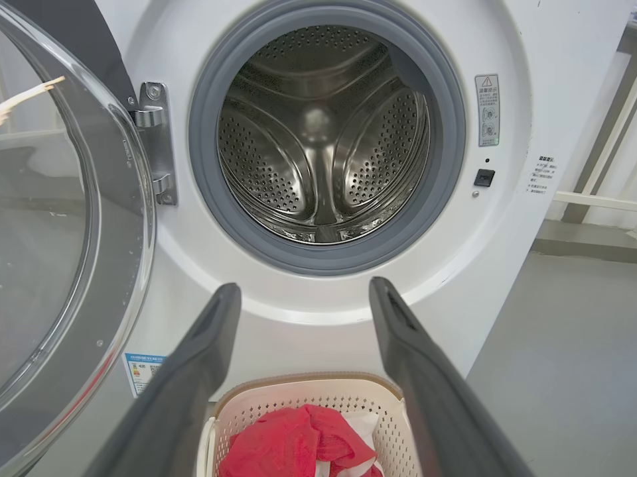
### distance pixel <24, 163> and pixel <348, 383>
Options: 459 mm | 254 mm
459 mm

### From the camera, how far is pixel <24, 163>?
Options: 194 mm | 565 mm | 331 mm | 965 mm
194 mm

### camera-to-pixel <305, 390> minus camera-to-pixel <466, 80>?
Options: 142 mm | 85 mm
142 mm

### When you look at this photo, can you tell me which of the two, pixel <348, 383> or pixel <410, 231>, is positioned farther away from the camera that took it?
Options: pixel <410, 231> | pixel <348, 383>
pixel <348, 383>

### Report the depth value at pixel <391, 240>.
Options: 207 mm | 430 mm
430 mm

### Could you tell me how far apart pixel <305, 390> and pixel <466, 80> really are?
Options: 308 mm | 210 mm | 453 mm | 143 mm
453 mm

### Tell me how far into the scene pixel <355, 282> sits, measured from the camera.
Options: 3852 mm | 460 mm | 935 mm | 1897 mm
460 mm

